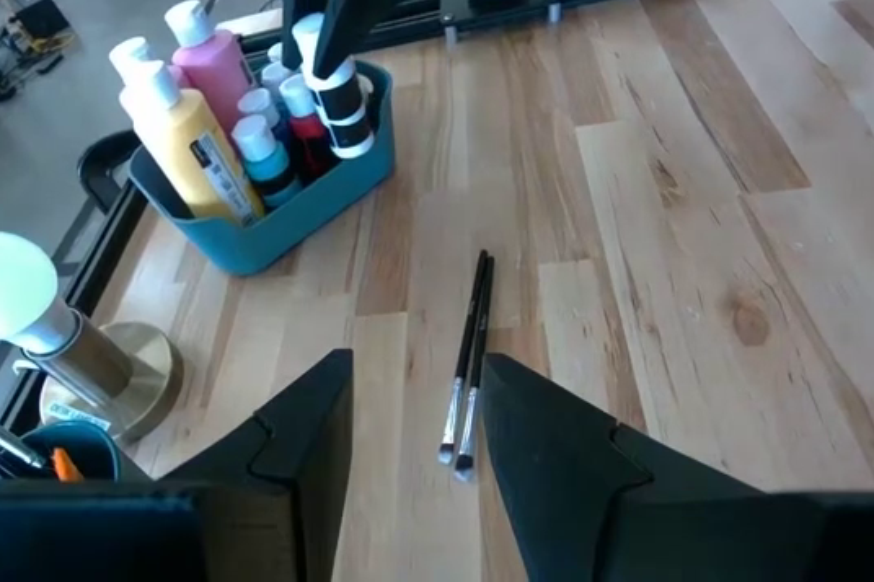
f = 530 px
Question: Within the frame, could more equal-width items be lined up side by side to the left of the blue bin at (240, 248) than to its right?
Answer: No

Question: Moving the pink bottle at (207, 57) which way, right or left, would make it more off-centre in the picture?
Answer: Left

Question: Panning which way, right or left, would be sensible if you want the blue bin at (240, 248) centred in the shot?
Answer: Left

